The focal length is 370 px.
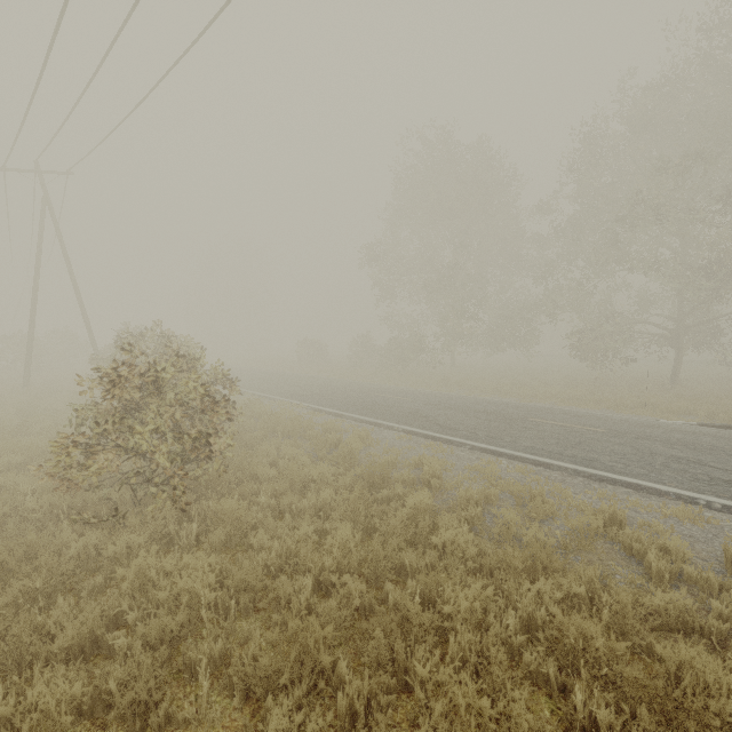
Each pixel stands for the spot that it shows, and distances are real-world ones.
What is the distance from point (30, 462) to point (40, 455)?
0.29 m

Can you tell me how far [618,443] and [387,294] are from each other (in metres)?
22.5

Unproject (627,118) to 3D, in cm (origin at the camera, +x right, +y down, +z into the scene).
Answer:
(1343, -1273, 1881)

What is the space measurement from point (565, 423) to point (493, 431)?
2.76m

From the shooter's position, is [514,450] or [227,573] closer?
[227,573]

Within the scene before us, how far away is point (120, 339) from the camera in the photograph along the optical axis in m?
12.0

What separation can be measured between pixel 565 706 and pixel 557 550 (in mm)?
2085

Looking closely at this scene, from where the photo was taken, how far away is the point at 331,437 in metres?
10.1

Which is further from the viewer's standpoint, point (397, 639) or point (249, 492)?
point (249, 492)

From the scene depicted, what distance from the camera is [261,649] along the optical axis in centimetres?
374

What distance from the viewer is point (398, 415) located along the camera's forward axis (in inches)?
523

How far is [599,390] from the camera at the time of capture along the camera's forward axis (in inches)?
765

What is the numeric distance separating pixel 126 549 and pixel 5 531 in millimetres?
2776

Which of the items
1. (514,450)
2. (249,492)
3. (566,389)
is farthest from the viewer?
(566,389)

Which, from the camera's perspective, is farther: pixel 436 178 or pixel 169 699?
pixel 436 178

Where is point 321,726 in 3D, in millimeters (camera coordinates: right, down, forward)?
(-338, 2773, 2812)

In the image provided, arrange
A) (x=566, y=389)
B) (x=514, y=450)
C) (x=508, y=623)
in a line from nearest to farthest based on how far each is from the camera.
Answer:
1. (x=508, y=623)
2. (x=514, y=450)
3. (x=566, y=389)

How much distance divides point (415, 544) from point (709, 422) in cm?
1422

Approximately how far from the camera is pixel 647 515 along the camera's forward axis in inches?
252

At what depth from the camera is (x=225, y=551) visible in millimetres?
5590

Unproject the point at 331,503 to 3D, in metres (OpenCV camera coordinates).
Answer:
(-0.63, 2.50, 6.64)

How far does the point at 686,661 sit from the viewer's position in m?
3.19

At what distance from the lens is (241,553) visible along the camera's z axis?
5562 millimetres
